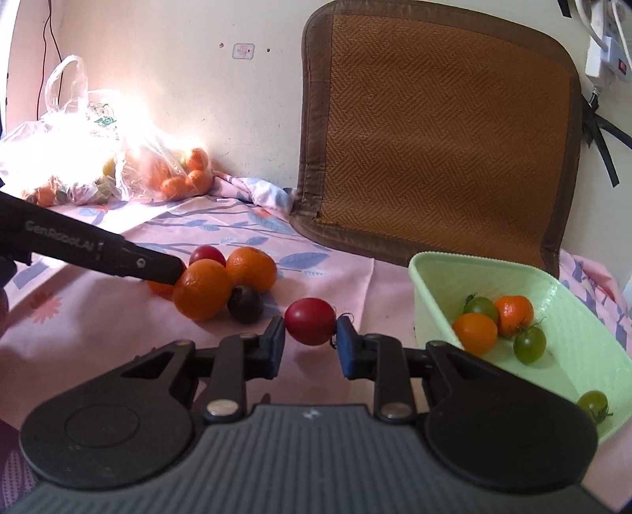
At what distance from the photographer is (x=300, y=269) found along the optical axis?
0.26m

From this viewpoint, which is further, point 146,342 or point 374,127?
point 374,127

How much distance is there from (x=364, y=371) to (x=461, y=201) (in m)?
0.31

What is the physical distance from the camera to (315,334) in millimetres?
138

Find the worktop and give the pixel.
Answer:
(98, 335)

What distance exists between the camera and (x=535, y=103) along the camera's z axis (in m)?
0.25

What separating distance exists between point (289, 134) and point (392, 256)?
213 mm

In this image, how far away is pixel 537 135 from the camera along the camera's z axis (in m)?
0.26

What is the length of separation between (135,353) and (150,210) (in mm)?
215

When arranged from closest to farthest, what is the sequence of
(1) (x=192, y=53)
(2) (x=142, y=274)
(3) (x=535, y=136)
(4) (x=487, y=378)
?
(4) (x=487, y=378) → (2) (x=142, y=274) → (3) (x=535, y=136) → (1) (x=192, y=53)

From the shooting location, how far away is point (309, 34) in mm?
296

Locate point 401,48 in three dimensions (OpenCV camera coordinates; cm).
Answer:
(10.9, -24.0, 27.4)

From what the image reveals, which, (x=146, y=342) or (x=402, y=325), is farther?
(x=402, y=325)

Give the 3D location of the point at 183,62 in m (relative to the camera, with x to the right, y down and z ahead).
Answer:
(-0.196, -0.298, 0.360)

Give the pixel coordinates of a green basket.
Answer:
(434, 284)

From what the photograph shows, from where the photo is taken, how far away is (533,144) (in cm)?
26.9

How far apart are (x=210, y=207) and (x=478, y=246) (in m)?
0.35

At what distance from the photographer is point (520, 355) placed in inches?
6.61

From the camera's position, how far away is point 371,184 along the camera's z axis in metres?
0.36
